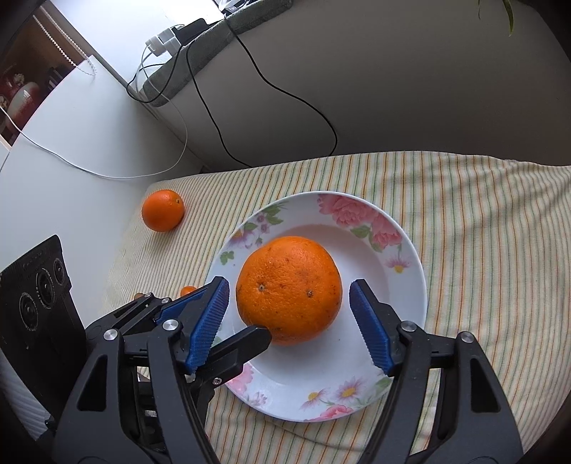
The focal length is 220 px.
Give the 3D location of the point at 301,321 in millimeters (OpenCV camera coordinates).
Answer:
(8, 55, 117)

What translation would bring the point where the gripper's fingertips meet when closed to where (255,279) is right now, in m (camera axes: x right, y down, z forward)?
(-0.021, -0.003, 0.003)

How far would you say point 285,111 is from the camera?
384mm

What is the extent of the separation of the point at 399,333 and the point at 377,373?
0.214 ft

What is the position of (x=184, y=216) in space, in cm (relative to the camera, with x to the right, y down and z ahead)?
(-16.2, -1.5, 32.0)

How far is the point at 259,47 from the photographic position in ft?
0.859

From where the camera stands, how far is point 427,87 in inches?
9.56

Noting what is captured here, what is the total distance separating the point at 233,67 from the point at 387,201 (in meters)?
0.336

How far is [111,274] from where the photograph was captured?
38.7 centimetres

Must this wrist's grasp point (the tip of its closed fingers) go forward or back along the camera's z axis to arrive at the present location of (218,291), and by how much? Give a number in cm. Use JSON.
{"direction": "back", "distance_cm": 2.7}

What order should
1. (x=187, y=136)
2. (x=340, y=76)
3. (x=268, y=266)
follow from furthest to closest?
1. (x=187, y=136)
2. (x=340, y=76)
3. (x=268, y=266)

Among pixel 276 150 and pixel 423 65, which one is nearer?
pixel 423 65

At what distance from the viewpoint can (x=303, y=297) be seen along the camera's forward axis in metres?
0.118

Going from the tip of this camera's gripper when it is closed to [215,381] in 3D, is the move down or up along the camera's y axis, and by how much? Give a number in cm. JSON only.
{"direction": "down", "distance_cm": 3.6}

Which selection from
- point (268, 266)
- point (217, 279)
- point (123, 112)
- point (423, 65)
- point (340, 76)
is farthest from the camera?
point (123, 112)

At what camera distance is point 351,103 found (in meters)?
0.328

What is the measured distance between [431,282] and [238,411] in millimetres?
198

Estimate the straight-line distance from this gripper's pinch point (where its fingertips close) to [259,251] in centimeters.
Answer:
3.1

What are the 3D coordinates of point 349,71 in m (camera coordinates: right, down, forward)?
(0.098, -0.240, 0.272)

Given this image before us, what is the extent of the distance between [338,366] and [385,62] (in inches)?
14.72

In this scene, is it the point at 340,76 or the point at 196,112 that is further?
the point at 196,112

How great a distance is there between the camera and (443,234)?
144 mm

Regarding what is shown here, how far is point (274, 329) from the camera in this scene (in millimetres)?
119

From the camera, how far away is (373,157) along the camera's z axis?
211 mm

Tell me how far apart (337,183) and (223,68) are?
0.302 meters

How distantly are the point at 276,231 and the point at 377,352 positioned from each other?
14.2 cm
